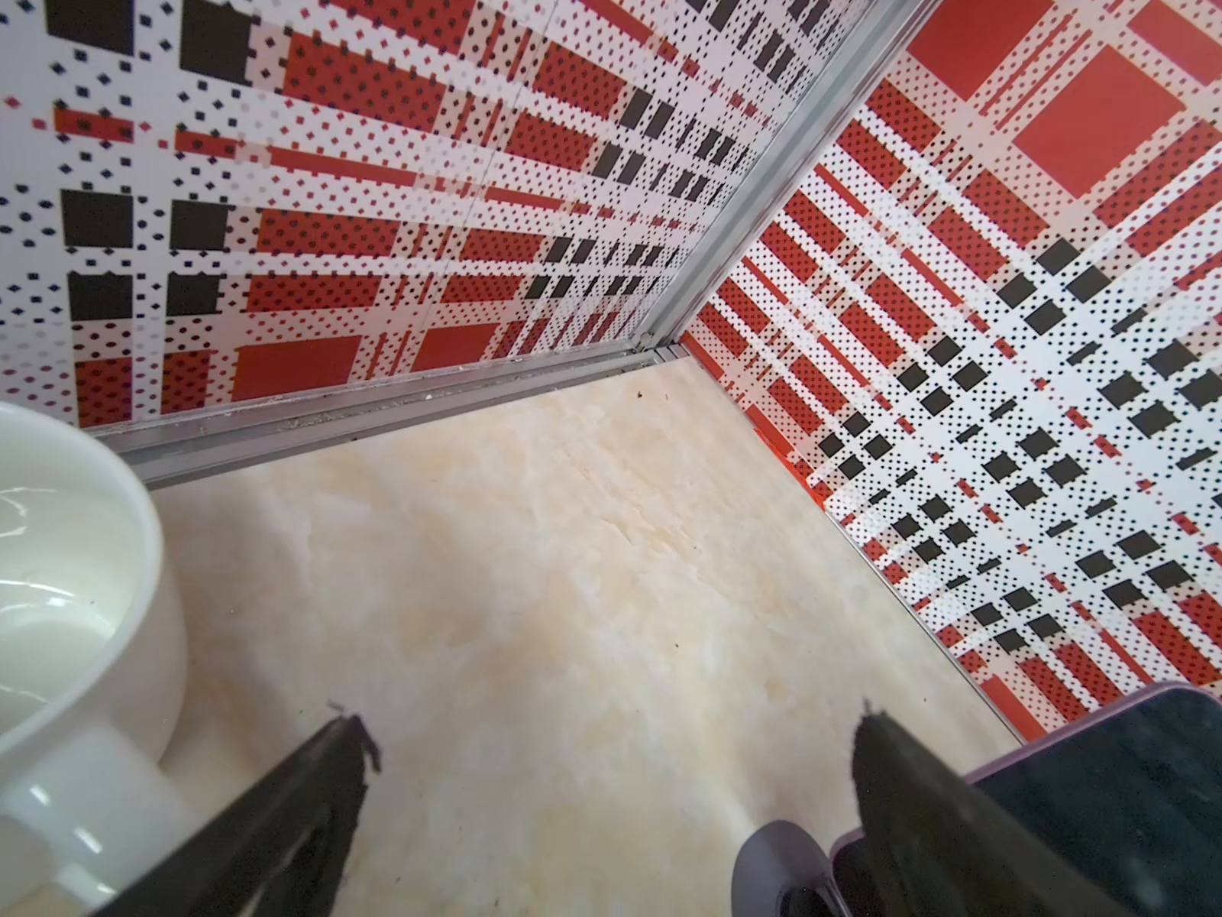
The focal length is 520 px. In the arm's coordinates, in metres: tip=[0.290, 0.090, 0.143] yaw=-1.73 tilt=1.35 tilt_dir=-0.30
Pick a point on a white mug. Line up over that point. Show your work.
White mug: pixel (26, 632)
Where the gripper would land: (376, 898)
Error right in the image: about -0.121 m
Error up in the image: about 0.044 m
Image right, in the arm's axes = (cos(yaw), sin(yaw)) = (cos(-1.73), sin(-1.73)) = (-0.159, -0.987)
Image up, in the arm's axes = (-sin(yaw), cos(yaw)) = (0.987, -0.159)
Move = error right * image right + error up * image up = -0.121 * (-0.159, -0.987) + 0.044 * (0.987, -0.159) = (0.063, 0.112) m
Target = tip + move = (0.290, 0.090) + (0.063, 0.112) = (0.353, 0.202) m
Distance to move = sqrt(0.063^2 + 0.112^2) = 0.129 m
Lined up to begin with (within 0.02 m)? 0.129 >= 0.02, so no
